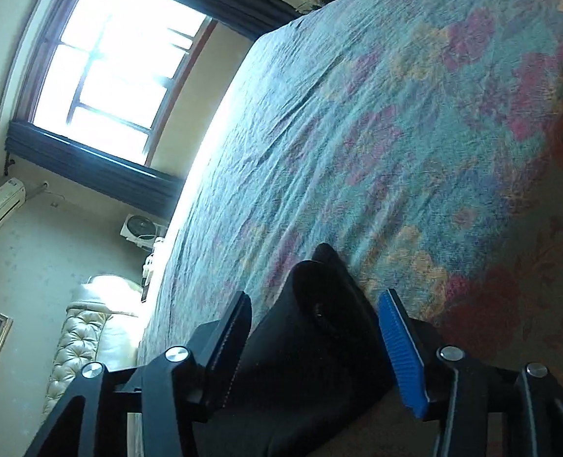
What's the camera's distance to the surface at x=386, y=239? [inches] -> Approximately 7.5 in.
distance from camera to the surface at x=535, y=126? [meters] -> It's about 0.107 m away.
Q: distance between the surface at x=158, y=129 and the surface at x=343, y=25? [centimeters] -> 297.3 cm or so.
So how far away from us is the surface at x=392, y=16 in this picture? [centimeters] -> Roughly 27.2 cm from the viewpoint.
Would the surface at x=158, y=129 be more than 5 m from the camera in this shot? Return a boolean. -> false
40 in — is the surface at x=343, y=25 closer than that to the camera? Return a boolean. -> true
